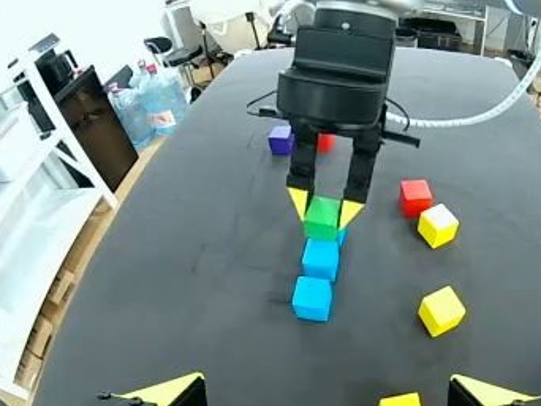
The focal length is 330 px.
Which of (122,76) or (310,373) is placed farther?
(122,76)

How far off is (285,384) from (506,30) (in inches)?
124.06

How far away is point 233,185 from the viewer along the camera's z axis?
0.465 meters

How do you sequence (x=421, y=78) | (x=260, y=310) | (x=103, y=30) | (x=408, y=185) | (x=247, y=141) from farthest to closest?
(x=103, y=30), (x=421, y=78), (x=247, y=141), (x=408, y=185), (x=260, y=310)

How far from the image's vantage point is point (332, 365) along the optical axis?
268mm

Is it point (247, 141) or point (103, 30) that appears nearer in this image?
point (247, 141)

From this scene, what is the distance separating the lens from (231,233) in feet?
1.328

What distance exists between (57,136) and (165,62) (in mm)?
1161

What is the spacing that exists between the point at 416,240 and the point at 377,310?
0.314 ft

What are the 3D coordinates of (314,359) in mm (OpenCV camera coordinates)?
(37, 141, 276)

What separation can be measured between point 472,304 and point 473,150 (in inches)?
9.92

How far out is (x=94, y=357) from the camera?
32.6cm

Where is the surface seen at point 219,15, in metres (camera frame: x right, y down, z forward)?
(-0.357, -1.173, 1.820)

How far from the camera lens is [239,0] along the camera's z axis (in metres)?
1.753

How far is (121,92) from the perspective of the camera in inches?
76.39

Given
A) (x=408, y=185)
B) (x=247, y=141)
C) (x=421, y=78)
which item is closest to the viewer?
(x=408, y=185)

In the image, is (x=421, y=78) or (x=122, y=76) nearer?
(x=421, y=78)

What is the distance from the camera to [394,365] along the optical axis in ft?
0.830

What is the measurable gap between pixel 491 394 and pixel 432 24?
301.7cm

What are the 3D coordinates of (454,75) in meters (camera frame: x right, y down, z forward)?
(0.366, -0.286, 0.585)

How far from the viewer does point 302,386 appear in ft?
0.858

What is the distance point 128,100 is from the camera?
1.970 meters

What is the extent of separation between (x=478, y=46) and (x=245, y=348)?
2.923m
